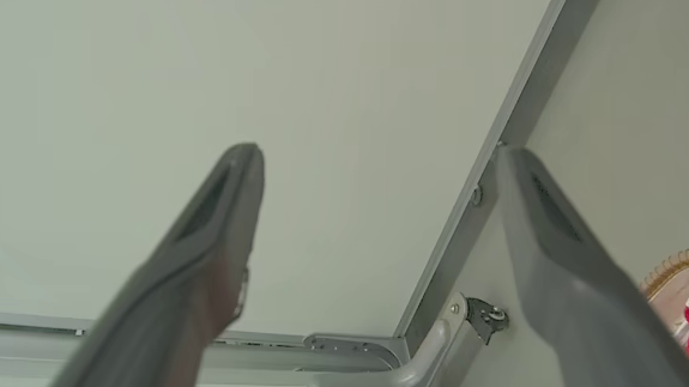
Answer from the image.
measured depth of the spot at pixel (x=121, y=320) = 3 inches
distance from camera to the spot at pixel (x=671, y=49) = 25 inches
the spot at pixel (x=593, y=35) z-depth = 30 inches
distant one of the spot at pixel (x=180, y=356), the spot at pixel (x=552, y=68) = the spot at pixel (x=552, y=68)
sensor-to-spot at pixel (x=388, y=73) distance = 30 inches
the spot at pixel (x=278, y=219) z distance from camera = 35 inches
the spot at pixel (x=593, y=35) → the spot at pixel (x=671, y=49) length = 6 inches
